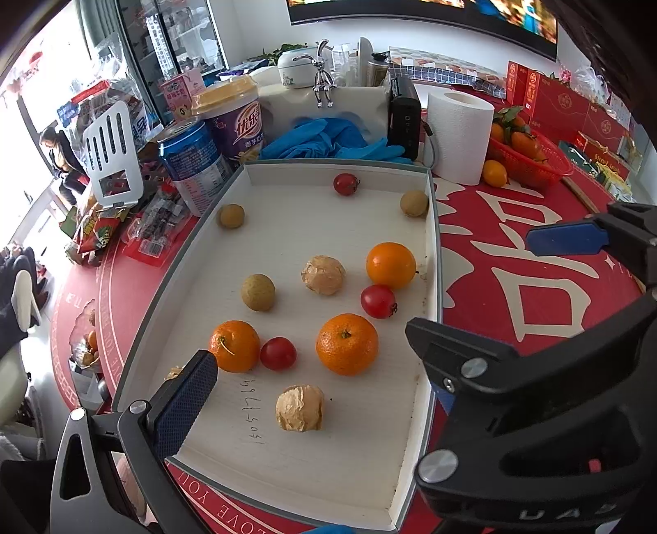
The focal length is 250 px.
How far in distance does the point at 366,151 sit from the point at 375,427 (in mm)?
251

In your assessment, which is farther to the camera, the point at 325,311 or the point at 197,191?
the point at 197,191

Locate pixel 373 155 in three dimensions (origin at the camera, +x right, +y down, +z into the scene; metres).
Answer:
(0.053, -0.132, 0.242)

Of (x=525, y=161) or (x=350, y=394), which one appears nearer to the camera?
(x=350, y=394)

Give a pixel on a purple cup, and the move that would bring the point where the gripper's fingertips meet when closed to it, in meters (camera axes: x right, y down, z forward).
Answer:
(233, 123), offset (-0.096, -0.203, 0.091)

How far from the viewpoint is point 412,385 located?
0.475 feet

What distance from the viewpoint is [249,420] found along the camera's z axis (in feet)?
0.47

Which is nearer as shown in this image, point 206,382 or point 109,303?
point 206,382

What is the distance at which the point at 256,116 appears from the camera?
0.777ft

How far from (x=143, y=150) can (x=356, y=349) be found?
0.37 meters

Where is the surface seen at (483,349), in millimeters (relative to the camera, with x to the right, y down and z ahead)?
(54, 24, 70)

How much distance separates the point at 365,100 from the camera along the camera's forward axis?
228 millimetres

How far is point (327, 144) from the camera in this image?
254 millimetres

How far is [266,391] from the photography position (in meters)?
0.15

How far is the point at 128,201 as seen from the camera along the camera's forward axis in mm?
239

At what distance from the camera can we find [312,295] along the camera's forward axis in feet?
0.63

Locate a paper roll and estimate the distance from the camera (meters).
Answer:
[458,135], 0.208 meters

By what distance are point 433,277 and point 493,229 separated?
11.7 cm

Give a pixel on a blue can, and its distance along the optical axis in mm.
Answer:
(193, 164), 212 mm

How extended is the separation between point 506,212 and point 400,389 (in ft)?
0.74

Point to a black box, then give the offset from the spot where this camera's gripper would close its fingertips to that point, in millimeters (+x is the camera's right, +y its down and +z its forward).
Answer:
[403,119], offset (94, -220, 108)
